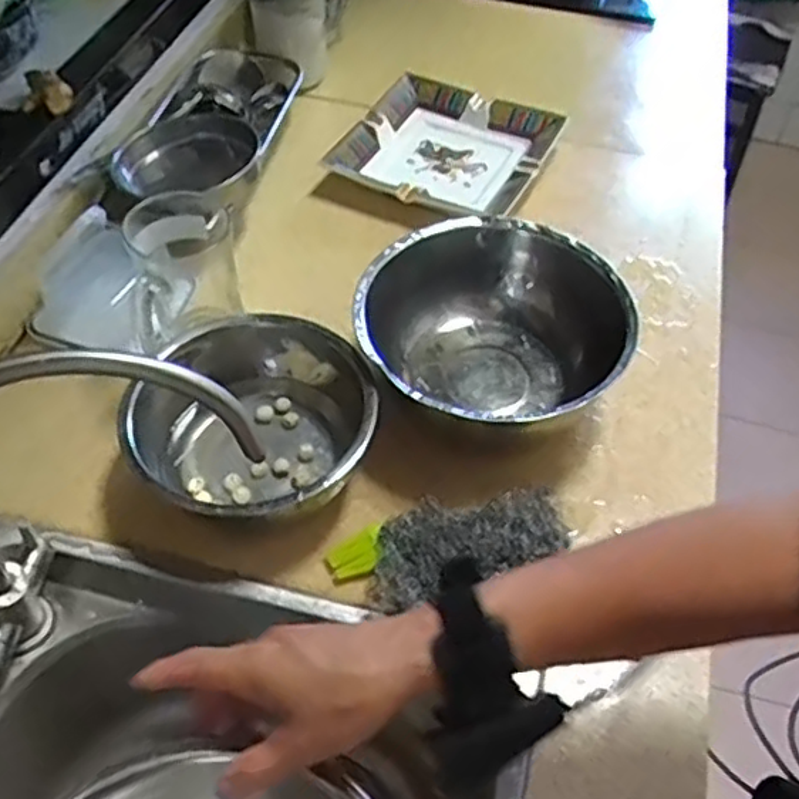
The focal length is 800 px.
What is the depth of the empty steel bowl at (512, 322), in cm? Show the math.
Opposite edges: (352, 322), (639, 322)
Real size ≈ 22.5 cm
Size in pixels = 639 - 352 = 287 px
Depth = focal length · real size / size in pixels = 800 · 22.5 / 287 = 62.7 cm
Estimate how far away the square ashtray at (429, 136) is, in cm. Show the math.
Opposite edges: (322, 163), (565, 117)
Real size ≈ 25.2 cm
Size in pixels = √((565 - 322)² + (163 - 117)²) = 247 px
Depth = focal length · real size / size in pixels = 800 · 25.2 / 247 = 81.6 cm
